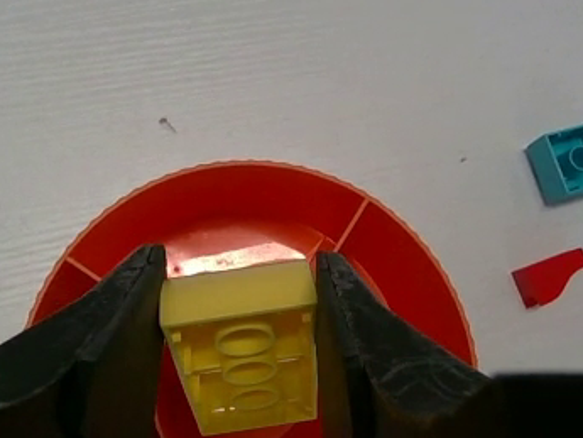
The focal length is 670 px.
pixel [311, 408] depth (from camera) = 17 cm.
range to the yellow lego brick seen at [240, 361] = 15 cm.
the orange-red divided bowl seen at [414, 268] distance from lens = 23 cm.
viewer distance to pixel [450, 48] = 36 cm.
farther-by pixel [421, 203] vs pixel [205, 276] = 20 cm.
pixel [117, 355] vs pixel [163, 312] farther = Pixel [163, 312].
